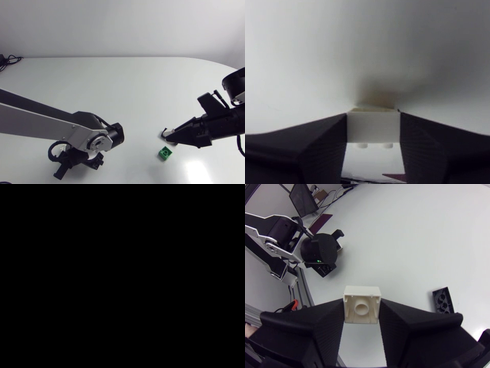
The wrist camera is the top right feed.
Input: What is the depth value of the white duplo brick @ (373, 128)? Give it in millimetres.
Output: Estimated at 112mm.
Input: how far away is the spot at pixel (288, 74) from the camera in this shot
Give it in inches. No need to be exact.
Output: About 4in from the camera.
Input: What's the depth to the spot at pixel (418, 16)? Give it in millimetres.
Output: The camera is 65mm from the spot at pixel (418, 16).
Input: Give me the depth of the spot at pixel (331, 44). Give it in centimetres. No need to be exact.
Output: The depth is 8cm.
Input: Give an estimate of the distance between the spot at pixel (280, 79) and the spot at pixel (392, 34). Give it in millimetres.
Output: My estimate is 89mm.
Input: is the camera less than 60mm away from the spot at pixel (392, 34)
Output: No
